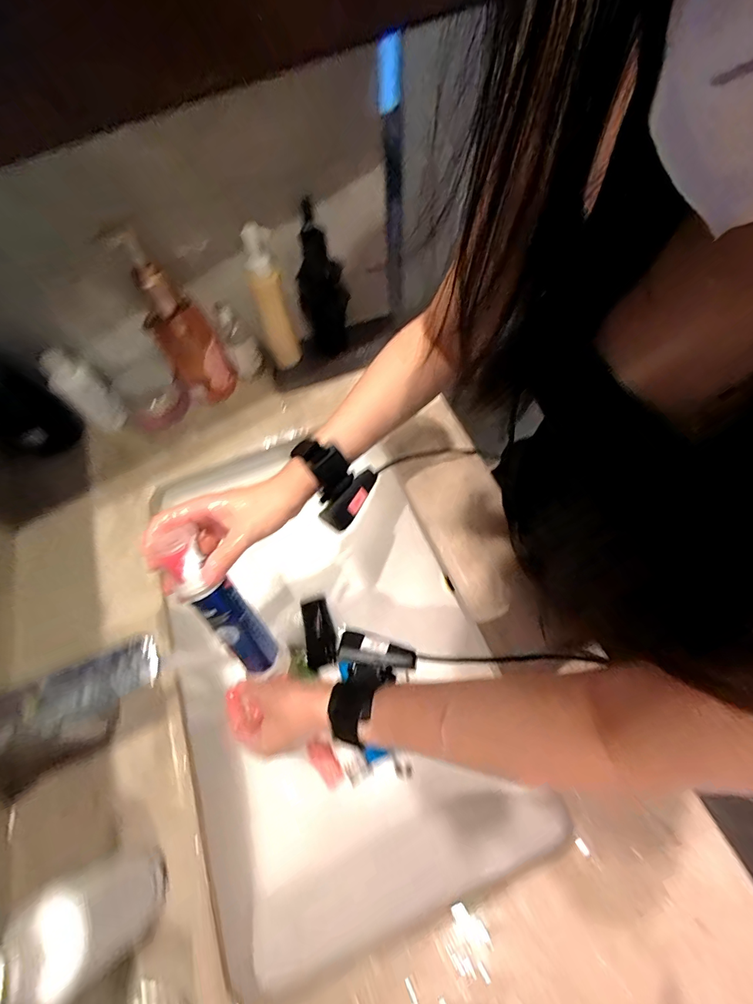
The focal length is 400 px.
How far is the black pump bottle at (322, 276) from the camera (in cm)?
54.7
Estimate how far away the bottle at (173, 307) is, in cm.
51.2
